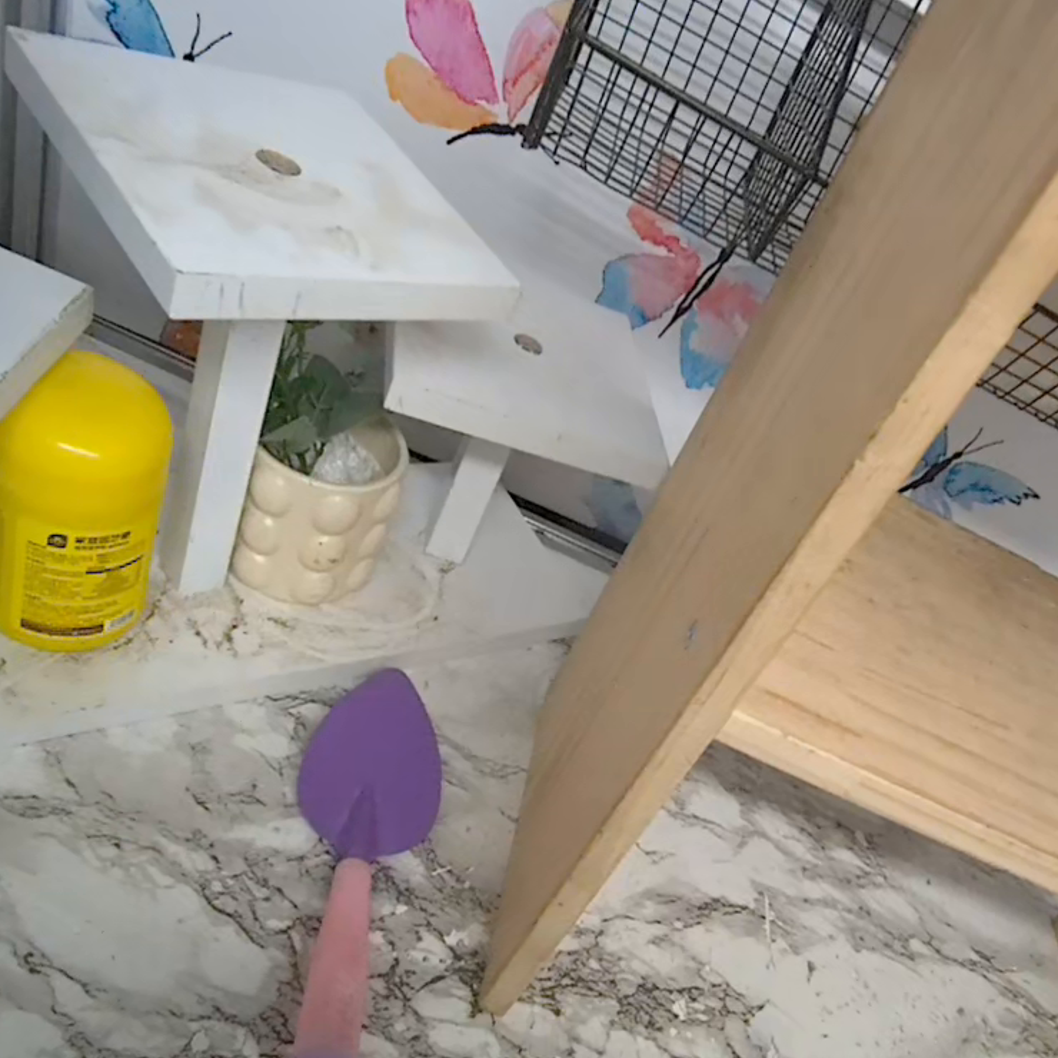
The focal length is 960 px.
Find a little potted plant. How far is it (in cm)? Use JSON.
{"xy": [298, 564], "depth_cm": 50.9}
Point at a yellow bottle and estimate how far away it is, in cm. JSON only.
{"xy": [79, 451], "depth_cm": 38.3}
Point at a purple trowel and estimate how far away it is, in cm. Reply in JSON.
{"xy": [375, 778], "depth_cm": 48.9}
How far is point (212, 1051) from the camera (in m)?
0.38
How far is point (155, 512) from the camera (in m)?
0.43
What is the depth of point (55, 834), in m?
0.41
